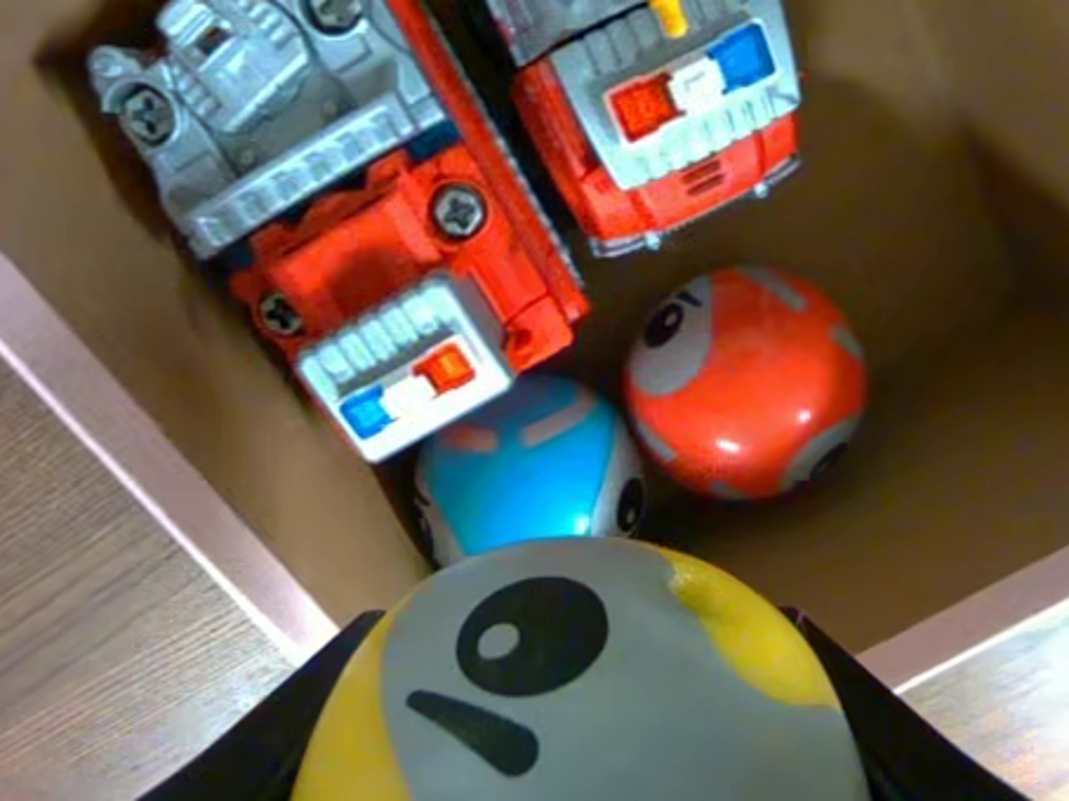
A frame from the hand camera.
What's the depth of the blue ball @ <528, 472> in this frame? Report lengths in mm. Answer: 176 mm or so.
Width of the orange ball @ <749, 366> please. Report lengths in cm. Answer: 5.5 cm
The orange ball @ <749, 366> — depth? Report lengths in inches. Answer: About 6.8 in.
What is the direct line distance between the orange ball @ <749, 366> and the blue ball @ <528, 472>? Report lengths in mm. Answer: Around 56 mm, point to point.
